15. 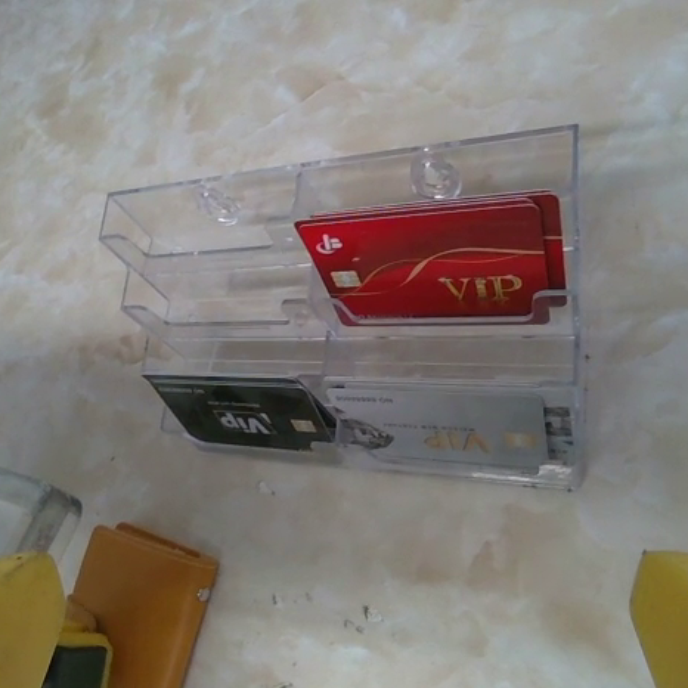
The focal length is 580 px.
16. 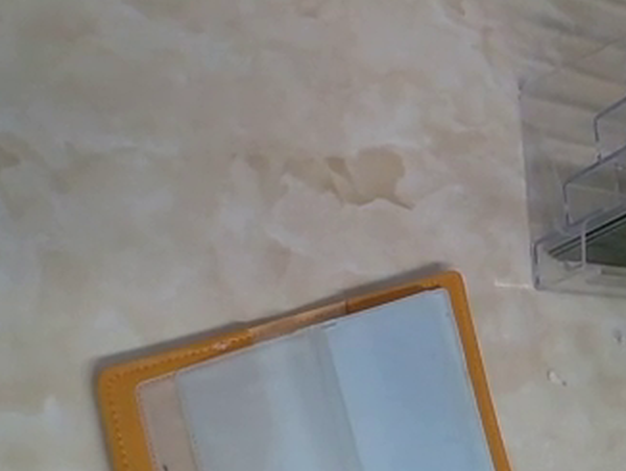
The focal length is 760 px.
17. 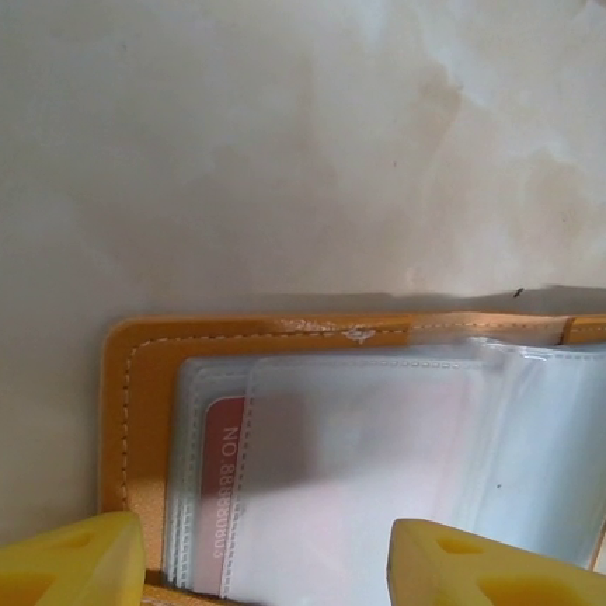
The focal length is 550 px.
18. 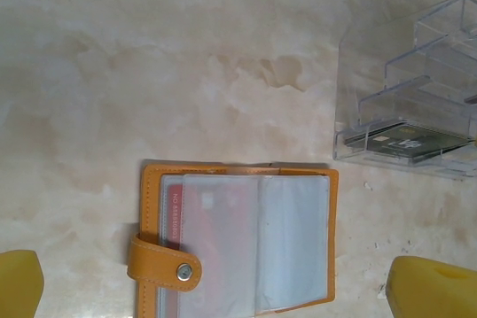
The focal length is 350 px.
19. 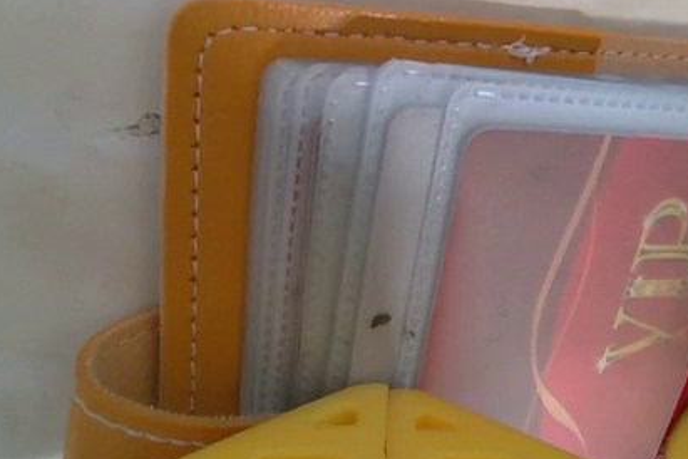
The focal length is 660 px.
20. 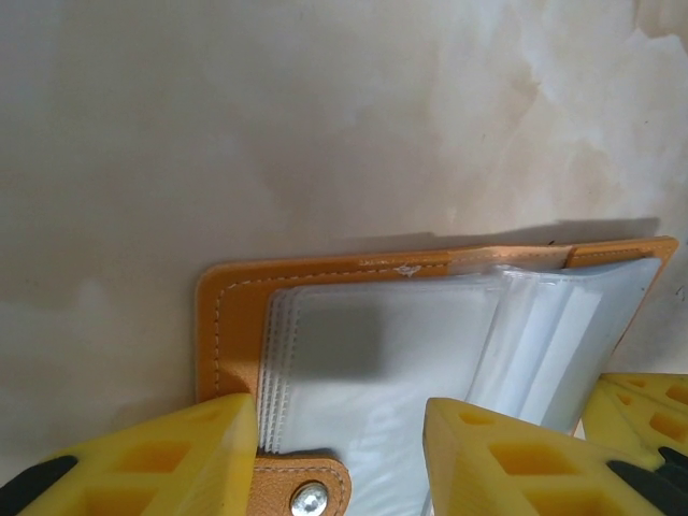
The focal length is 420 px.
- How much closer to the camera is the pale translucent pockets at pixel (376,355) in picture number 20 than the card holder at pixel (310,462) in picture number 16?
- 6.8 inches
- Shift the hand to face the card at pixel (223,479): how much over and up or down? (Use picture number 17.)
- 0.3 inches left, 0.3 inches up
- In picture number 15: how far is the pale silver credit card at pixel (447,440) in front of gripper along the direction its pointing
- 5.3 inches
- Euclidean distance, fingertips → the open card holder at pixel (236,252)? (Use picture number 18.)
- 5.6 inches
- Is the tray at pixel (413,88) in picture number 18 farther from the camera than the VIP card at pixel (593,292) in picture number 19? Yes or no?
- Yes
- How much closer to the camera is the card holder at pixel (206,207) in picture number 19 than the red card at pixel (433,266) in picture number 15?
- 5.2 inches
